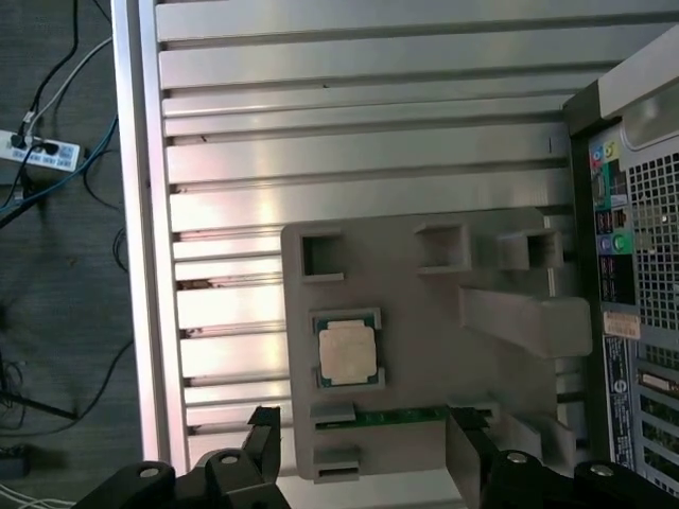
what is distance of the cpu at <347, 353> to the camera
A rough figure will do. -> 13 in
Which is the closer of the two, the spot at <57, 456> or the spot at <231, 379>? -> the spot at <231, 379>
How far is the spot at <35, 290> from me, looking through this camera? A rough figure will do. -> 45 in
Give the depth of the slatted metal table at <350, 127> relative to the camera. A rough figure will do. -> 14 in
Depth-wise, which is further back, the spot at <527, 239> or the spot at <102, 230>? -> the spot at <102, 230>
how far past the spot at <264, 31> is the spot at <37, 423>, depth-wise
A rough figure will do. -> 32 in
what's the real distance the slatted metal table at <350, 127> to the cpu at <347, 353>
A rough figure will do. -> 7 in
